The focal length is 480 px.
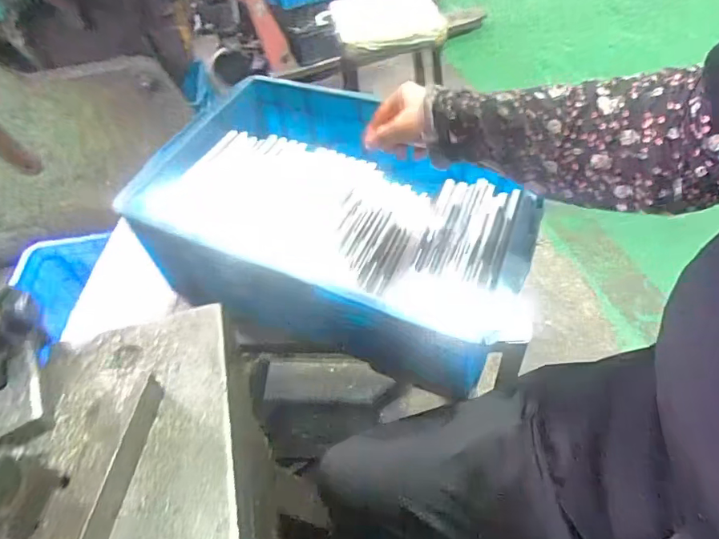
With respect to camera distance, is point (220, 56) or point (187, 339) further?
point (220, 56)

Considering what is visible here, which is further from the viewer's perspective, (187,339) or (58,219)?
(58,219)

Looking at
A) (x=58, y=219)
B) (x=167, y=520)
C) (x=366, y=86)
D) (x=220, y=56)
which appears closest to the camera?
(x=167, y=520)

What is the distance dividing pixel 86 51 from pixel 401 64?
1.306 meters

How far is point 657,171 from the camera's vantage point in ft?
1.169

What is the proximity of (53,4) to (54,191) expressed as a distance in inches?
21.10

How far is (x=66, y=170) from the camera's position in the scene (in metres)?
1.394

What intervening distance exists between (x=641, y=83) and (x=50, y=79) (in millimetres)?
1357

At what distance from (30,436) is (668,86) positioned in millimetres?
513

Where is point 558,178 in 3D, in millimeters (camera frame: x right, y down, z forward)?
(177, -81, 416)

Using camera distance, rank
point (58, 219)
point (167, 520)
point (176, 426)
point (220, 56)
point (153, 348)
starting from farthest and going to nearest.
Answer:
point (220, 56)
point (58, 219)
point (153, 348)
point (176, 426)
point (167, 520)

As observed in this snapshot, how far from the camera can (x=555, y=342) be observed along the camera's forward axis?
125.4 centimetres

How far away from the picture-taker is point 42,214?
4.806ft

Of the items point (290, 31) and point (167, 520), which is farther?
point (290, 31)

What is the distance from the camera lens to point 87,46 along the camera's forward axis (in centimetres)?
120.1

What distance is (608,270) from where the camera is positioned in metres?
1.354

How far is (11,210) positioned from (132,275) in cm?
99.0

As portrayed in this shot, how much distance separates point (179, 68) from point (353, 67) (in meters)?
0.914

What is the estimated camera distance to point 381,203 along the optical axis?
0.594 meters

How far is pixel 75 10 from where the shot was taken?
3.715 ft

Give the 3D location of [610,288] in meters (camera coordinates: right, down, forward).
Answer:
(0.712, 0.054, 1.329)

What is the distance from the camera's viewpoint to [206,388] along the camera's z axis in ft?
1.229

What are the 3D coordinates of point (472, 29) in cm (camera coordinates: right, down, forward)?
(55.0, -116.8, 227.2)
